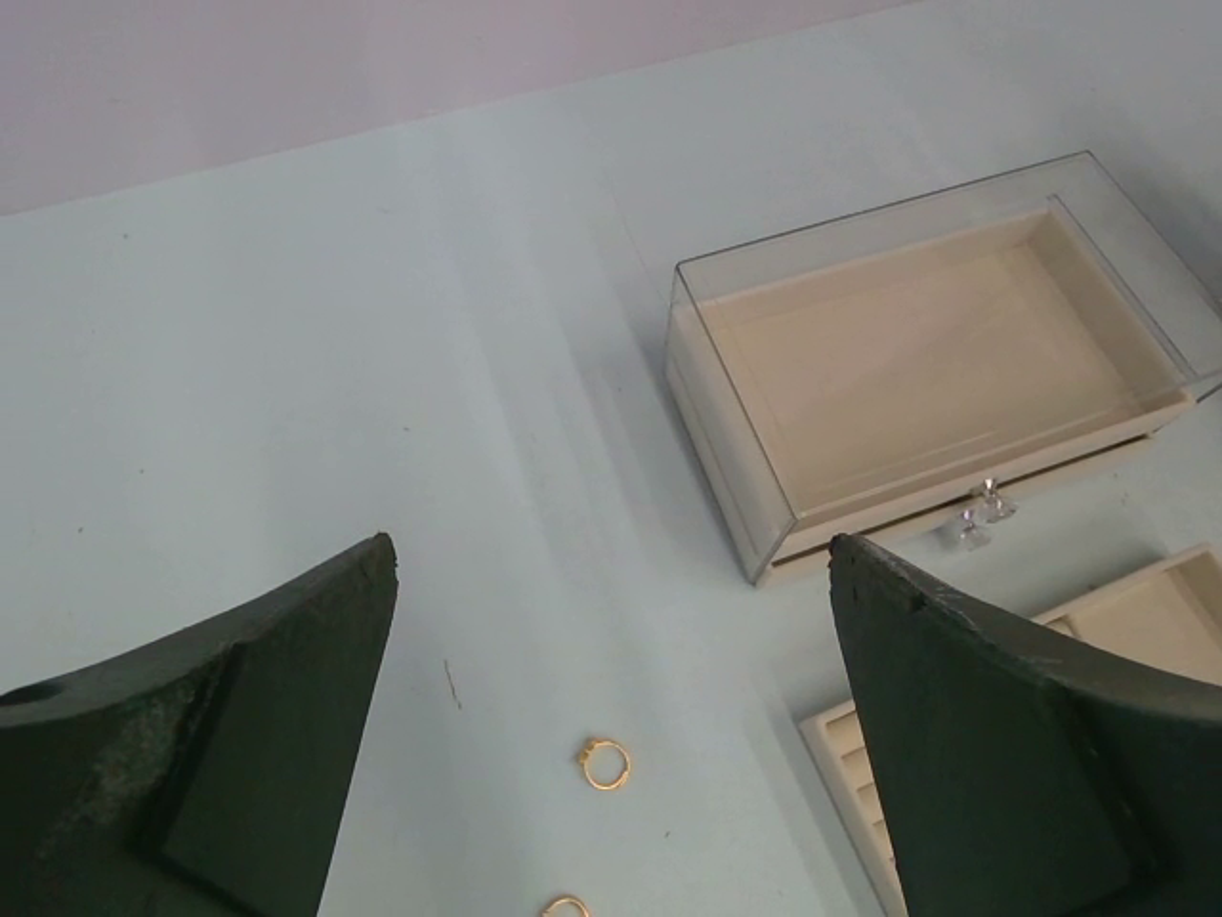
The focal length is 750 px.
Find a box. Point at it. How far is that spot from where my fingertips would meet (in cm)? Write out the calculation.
Where the fingertips would meet: pixel (608, 553), depth ≈ 14.9 cm
Box: pixel (1007, 329), depth ≈ 40.8 cm
Ahead = object depth − fingertip depth = 40.8 − 14.9 = 25.9 cm
Right of the fingertips ≈ 21.6 cm
Down from the fingertips ≈ -9.2 cm
Straight-line distance = √(ahead² + right² + down²) = √(25.9² + 21.6² + (-9.2)²) = 35.0 cm
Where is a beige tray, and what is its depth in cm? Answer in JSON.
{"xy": [1156, 616], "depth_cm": 38.2}
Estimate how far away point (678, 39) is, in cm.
53.7
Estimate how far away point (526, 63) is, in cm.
51.2
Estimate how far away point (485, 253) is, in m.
0.477
